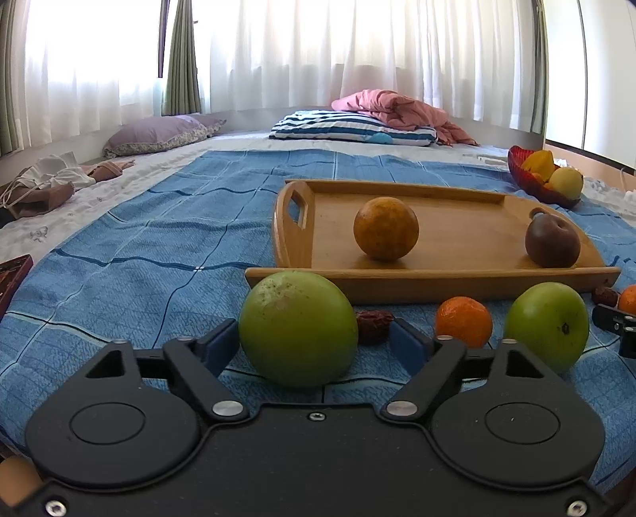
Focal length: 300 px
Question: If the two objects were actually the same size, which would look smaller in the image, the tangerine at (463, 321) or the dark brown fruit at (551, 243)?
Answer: The dark brown fruit

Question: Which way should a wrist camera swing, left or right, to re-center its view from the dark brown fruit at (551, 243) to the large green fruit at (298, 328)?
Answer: Left

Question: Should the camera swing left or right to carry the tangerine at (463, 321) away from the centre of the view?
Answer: Left

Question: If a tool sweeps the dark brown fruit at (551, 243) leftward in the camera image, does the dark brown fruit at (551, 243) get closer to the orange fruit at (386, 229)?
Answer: Yes

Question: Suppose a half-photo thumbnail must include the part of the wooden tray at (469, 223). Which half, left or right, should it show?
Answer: Right

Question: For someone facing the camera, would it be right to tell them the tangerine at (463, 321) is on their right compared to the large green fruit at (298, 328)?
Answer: No

